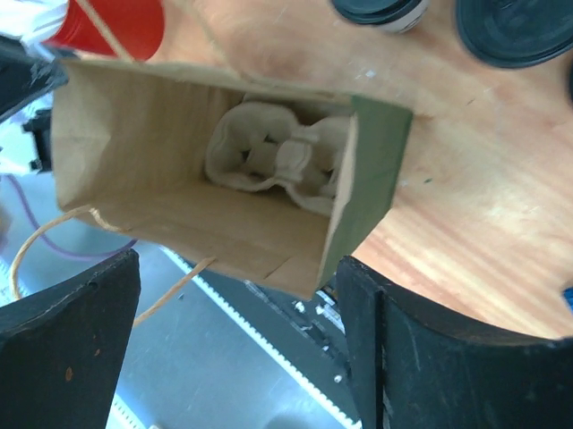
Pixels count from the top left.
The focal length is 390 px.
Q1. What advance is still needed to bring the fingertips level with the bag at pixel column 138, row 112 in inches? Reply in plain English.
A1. Only counting the approach direction, the bag at pixel column 138, row 112 is forward of the fingertip plane by 7.4 inches.

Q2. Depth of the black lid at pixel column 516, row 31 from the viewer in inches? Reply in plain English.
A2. The black lid at pixel column 516, row 31 has a depth from the camera of 10.3 inches.

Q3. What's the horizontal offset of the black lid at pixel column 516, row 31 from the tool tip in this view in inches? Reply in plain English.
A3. Taken left-right from the claw, the black lid at pixel column 516, row 31 is located 7.4 inches right.

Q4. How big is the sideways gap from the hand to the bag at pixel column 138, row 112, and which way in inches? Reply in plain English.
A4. Measured sideways from the fingers, the position of the bag at pixel column 138, row 112 is 3.6 inches left.

